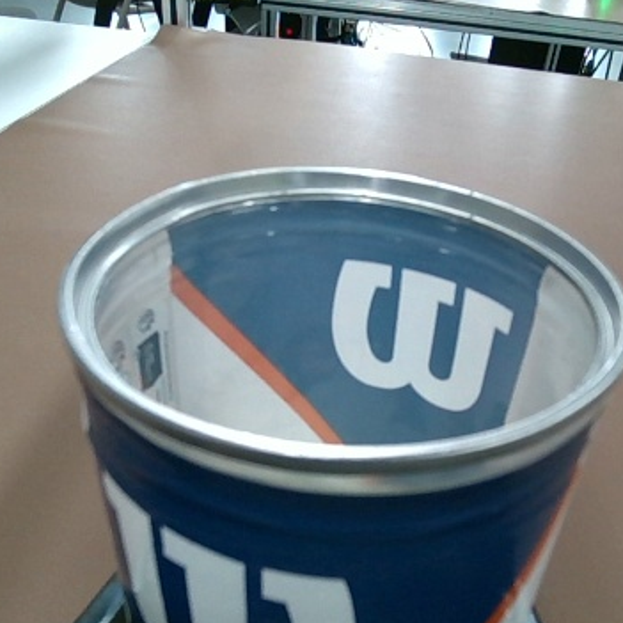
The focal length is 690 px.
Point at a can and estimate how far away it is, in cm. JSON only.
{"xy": [350, 371], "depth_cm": 15.2}
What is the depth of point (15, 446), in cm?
34.1
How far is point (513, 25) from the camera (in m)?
1.606
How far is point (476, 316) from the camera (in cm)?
13.8
